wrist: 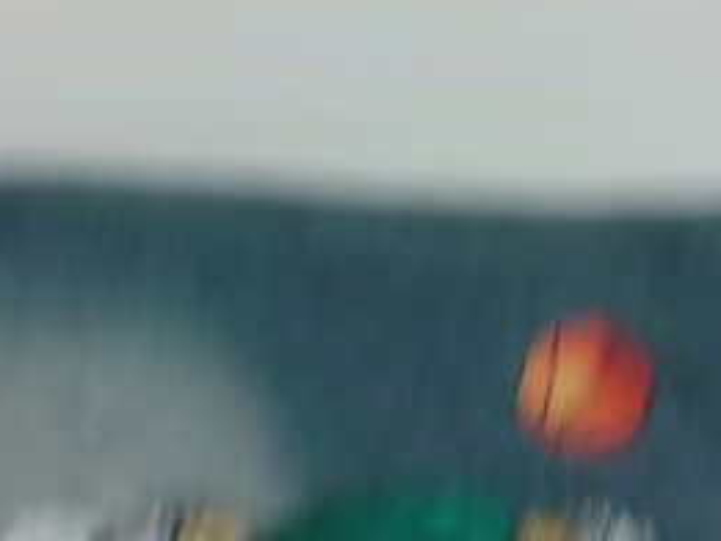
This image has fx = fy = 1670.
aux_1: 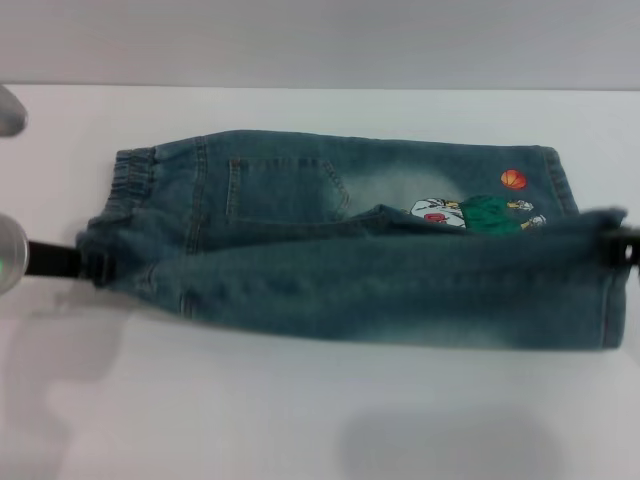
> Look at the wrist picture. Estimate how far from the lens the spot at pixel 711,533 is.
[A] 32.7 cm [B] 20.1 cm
[A] 32.7 cm
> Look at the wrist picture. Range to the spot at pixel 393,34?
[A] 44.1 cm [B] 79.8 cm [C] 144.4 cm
[A] 44.1 cm
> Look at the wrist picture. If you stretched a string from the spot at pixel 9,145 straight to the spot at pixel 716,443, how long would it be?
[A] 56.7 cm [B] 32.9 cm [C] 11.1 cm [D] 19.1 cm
[D] 19.1 cm
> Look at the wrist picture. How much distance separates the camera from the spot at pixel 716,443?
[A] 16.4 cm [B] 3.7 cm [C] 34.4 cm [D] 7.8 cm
[C] 34.4 cm
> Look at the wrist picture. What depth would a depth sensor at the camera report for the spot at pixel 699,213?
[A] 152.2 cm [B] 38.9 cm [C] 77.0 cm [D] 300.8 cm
[B] 38.9 cm
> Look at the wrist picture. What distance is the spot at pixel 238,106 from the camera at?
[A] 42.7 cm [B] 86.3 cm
[A] 42.7 cm
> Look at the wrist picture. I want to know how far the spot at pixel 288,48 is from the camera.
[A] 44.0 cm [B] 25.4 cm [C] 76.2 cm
[A] 44.0 cm
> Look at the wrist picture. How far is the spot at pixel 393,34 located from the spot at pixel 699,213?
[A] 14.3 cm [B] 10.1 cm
[B] 10.1 cm
